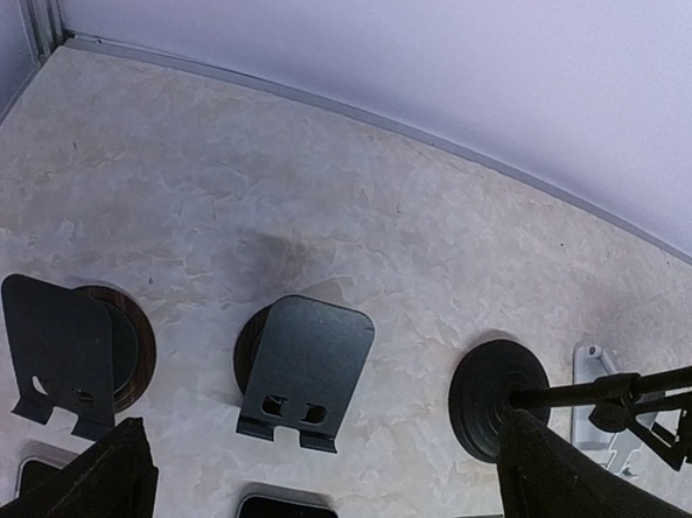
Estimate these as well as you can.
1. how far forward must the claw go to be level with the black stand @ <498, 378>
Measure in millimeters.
168 millimeters.
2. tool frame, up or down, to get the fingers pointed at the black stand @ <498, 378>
Go down.
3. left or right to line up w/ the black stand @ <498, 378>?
The black stand @ <498, 378>? right.
